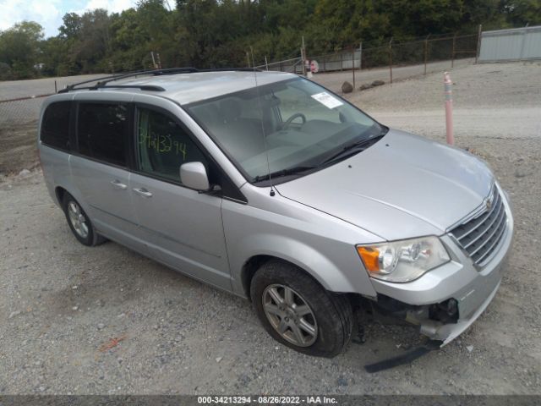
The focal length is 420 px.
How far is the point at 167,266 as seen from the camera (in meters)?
3.79

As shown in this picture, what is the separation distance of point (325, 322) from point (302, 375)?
1.41 feet

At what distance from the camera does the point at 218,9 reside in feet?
152

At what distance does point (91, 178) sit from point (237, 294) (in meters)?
2.01

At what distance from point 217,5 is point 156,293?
160 ft

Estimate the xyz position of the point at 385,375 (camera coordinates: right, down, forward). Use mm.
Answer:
(726, 1082, 2660)

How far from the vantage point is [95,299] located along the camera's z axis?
13.0 ft

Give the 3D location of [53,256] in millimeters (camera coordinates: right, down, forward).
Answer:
(-2544, 630, 4961)

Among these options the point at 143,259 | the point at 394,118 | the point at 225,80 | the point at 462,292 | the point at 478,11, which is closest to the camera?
the point at 462,292

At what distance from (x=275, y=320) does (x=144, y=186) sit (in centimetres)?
153

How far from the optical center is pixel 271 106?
11.8 ft

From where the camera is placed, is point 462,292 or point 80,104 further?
point 80,104

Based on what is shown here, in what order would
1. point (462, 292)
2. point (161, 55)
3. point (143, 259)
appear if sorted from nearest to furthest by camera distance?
point (462, 292)
point (143, 259)
point (161, 55)

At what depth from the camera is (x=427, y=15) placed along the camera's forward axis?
3638 cm

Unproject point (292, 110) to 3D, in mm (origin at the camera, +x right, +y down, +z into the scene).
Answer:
(199, -821, 3748)

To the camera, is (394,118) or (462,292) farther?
(394,118)

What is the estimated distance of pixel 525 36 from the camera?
19.5 metres

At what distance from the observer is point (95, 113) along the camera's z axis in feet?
13.2

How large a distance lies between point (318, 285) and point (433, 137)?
20.7ft

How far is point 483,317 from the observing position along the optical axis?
3.02 meters

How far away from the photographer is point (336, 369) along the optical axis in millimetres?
2758

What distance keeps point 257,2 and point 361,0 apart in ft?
48.9
